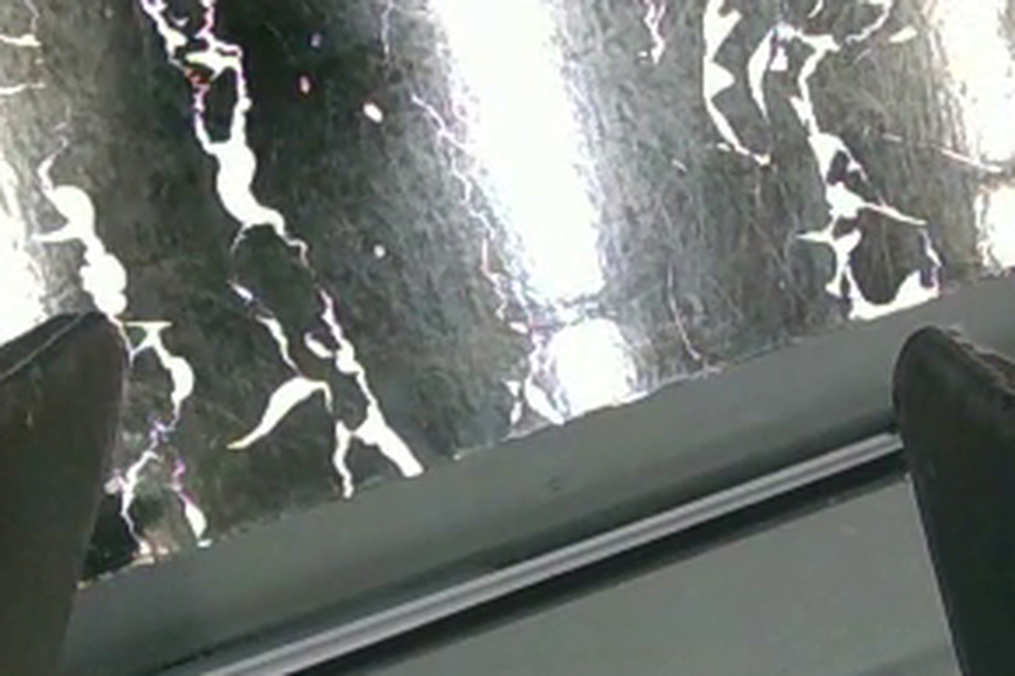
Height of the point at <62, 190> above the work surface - 0.0 cm.
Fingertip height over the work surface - 14.2 cm.
